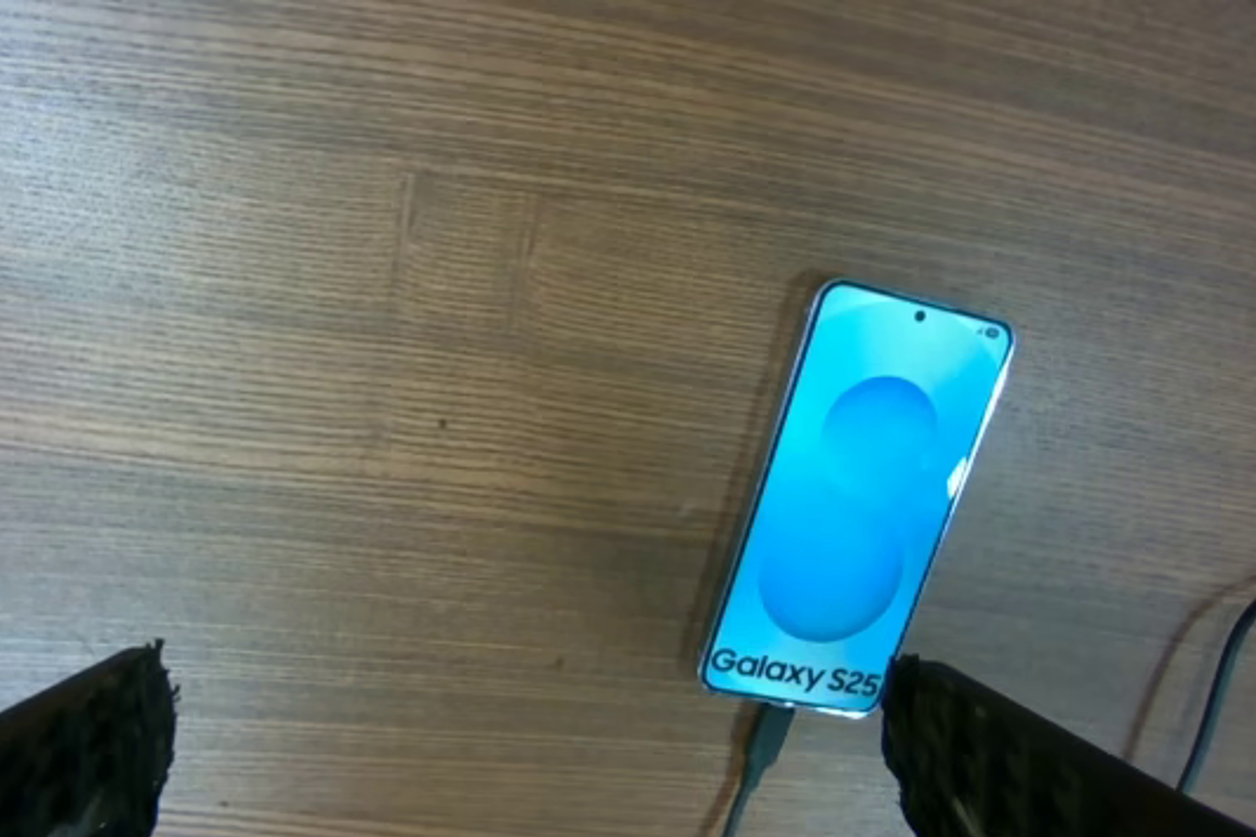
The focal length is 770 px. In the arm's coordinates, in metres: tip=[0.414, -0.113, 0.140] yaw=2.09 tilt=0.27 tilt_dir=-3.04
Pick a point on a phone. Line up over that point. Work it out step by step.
Phone: at (901, 368)
Spot straight below the gripper: (487, 434)
Gap right in the picture ≈ 0.132 m
Gap up in the picture ≈ 0.021 m
Picture right, in the arm's axes = (cos(yaw), sin(yaw)) = (cos(2.09), sin(2.09)) = (-0.496, 0.868)
Picture up, in the arm's axes = (-sin(yaw), cos(yaw)) = (-0.868, -0.496)
Move = gap right × picture right + gap up × picture up = 0.132 × (-0.496, 0.868) + 0.021 × (-0.868, -0.496) = (-0.084, 0.104) m
New position = tip + move = (0.414, -0.113) + (-0.084, 0.104) = (0.330, -0.009) m
Distance to move = √((-0.084)² + 0.104²) = 0.134 m
Lined up already (within 0.02 m)? 0.134 ≥ 0.02, so no
